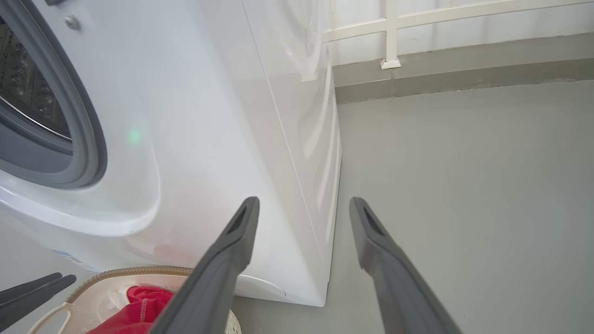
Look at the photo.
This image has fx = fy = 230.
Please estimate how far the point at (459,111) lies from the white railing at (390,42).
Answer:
around 0.354 m
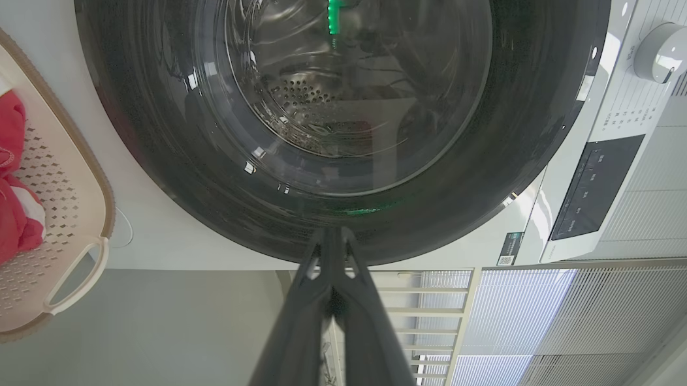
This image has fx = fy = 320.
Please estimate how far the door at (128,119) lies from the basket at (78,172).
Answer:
around 0.143 m
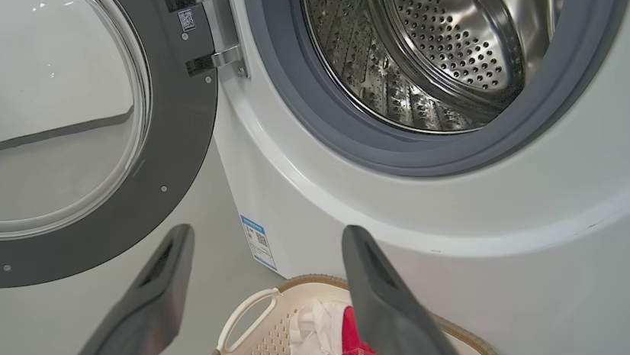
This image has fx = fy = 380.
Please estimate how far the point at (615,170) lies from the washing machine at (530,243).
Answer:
around 0.086 m
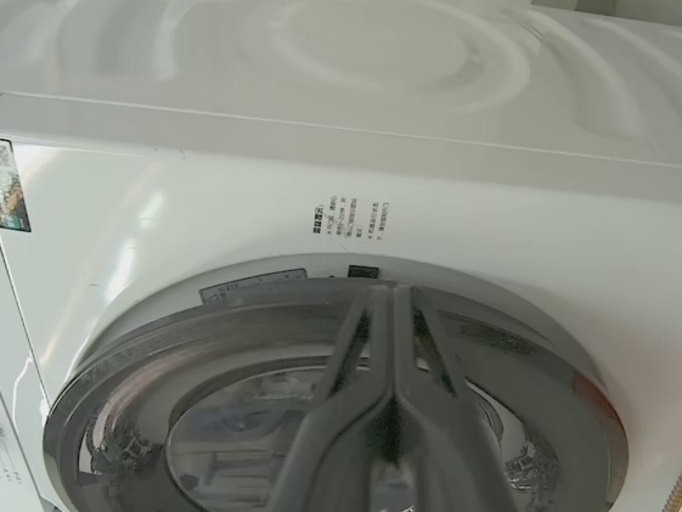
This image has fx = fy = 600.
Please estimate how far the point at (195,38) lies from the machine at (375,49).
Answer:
around 0.152 m
